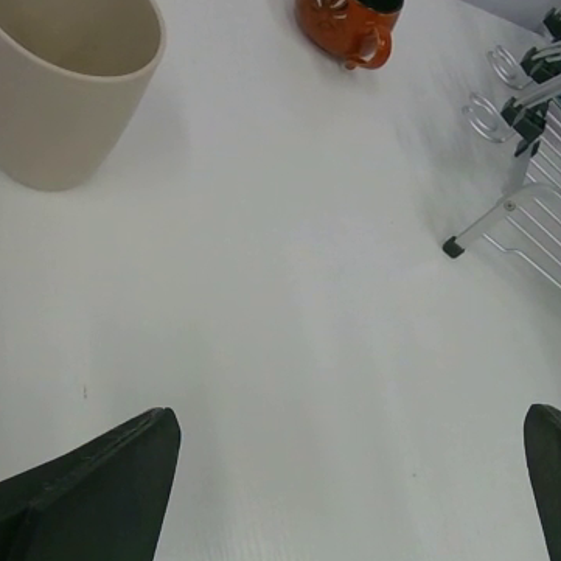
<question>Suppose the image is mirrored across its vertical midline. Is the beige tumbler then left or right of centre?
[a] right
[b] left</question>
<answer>[a] right</answer>
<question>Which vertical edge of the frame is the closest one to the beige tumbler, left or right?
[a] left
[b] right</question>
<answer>[a] left</answer>
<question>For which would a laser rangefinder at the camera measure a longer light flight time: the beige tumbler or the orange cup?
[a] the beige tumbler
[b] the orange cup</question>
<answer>[b] the orange cup</answer>
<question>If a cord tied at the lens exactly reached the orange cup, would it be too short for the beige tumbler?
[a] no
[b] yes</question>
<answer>[a] no</answer>
